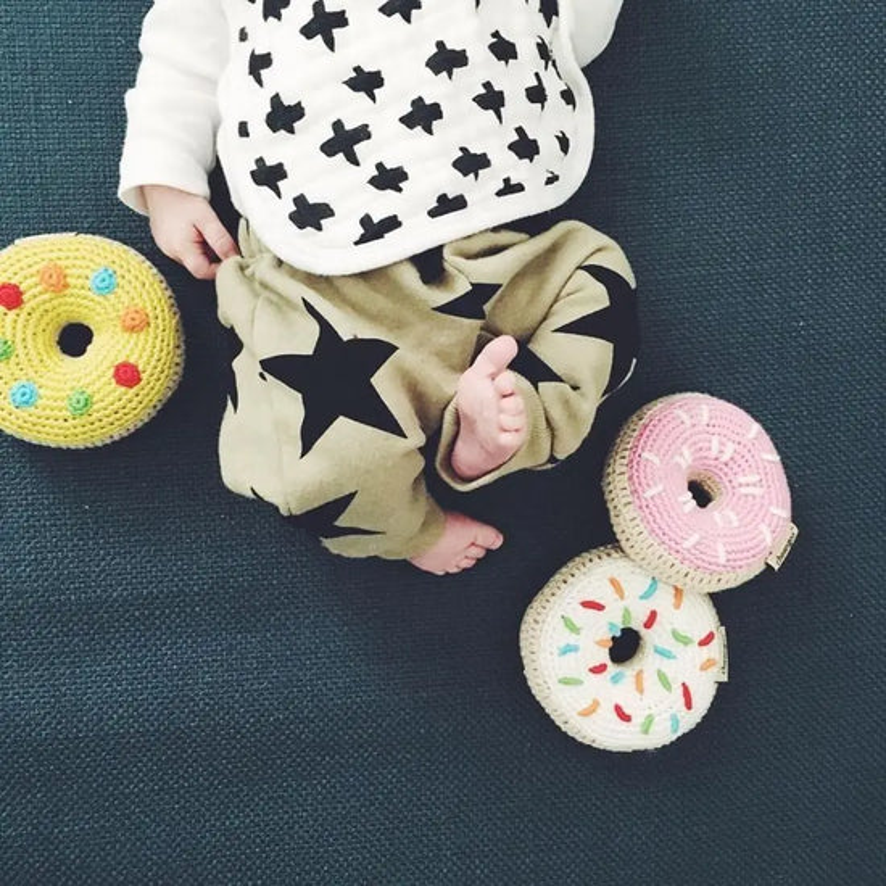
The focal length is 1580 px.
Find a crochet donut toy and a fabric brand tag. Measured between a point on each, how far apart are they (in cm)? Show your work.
Crochet donut toy: at (621, 653), depth ≈ 86.1 cm
Fabric brand tag: at (724, 658), depth ≈ 84.0 cm
Offset across the image ≈ 5.2 cm
Depth offset = 86.1 - 84.0 = 2.1 cm
Straight-line distance = √(offset across the image² + depth offset²) = √(5.2² + 2.1²) = 5.6 cm
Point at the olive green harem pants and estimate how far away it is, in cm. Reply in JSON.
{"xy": [405, 374], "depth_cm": 75.4}
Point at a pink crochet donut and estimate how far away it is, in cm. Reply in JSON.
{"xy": [698, 492], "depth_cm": 85.1}
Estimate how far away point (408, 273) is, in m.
0.754
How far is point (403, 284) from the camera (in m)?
0.754
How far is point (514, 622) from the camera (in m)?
0.865
